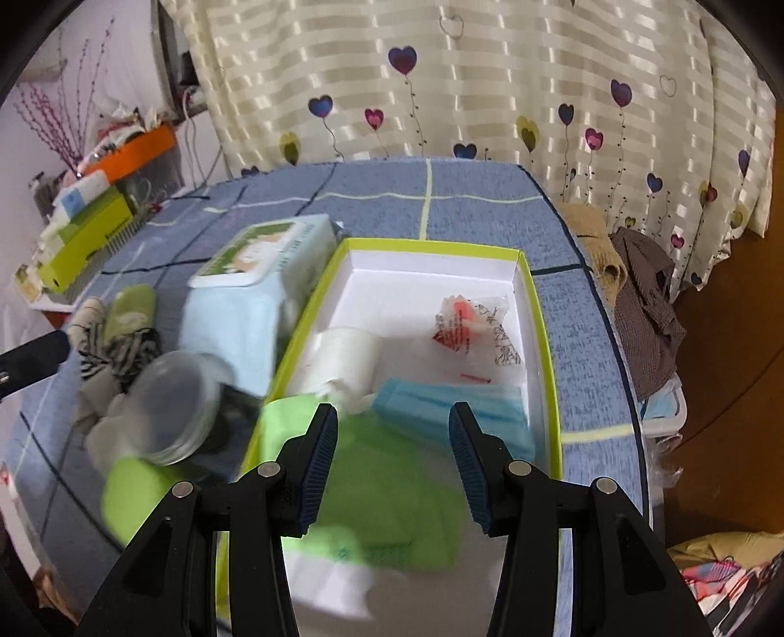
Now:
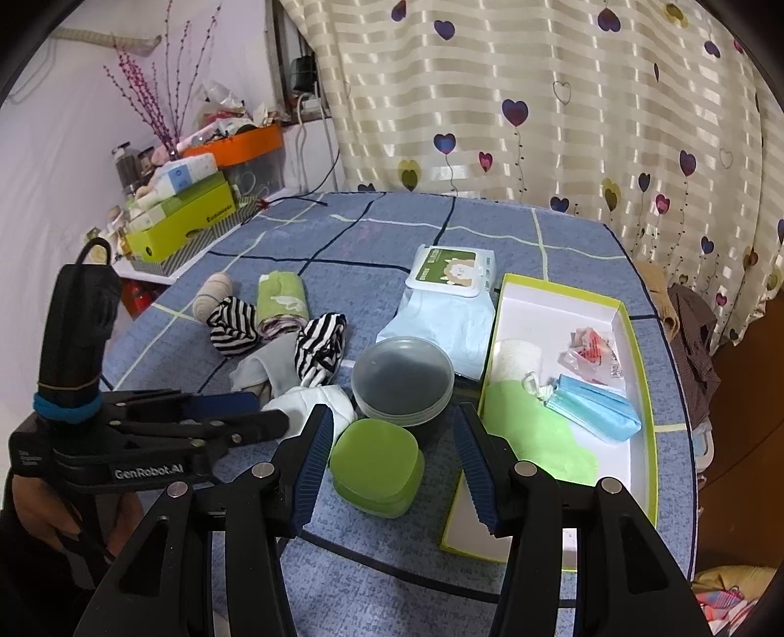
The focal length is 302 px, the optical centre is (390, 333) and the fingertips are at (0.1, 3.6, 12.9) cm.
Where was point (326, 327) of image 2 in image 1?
[130, 347]
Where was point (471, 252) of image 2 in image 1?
[290, 222]
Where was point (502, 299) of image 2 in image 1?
[336, 274]
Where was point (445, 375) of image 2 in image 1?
[193, 401]
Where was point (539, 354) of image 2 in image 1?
[370, 346]
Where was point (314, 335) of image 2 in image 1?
[120, 358]
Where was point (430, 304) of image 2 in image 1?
[209, 304]
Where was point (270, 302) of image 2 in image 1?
[113, 323]
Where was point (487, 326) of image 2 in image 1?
[271, 321]
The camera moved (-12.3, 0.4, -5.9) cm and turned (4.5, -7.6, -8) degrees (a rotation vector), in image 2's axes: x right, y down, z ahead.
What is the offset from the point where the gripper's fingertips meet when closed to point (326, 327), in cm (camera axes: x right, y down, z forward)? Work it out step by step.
Match in image 1: (130, 347)
Lens distortion: too large to triangulate
Depth by eye ~ 25.7 cm
Right of the camera ~ -5.6 cm
Down from the camera ~ -0.5 cm
Offset = (right, down, depth) - fingertips = (-5.6, -0.5, 25.7) - (0.1, 3.6, 12.9) = (-5.7, -4.1, 12.8) cm
Between the fingers? no
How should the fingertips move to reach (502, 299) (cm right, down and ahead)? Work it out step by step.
Match in image 1: (336, 274)
Lens distortion: small
With the camera's turn undone = (336, 274) rotated by (-4.5, 7.6, 8) degrees = (384, 295)
Shift in x = 384 - 502 = -118 px
Pixels from centre = 384 - 390 = -6 px
Depth = (focal length * move right - pixels from centre * move ahead) / shift = (302 * (-12.3) - (-6) * (-5.9)) / (-118) = (-3714.6 - 35.4) / (-118) = -3750 / (-118) = 31.8 cm
Right of the camera ~ 12.4 cm
Down from the camera ~ -3.7 cm
Offset = (right, down, depth) - fingertips = (12.4, -3.7, 31.8) - (0.1, 3.6, 12.9) = (12.3, -7.3, 18.9) cm
Between the fingers? no
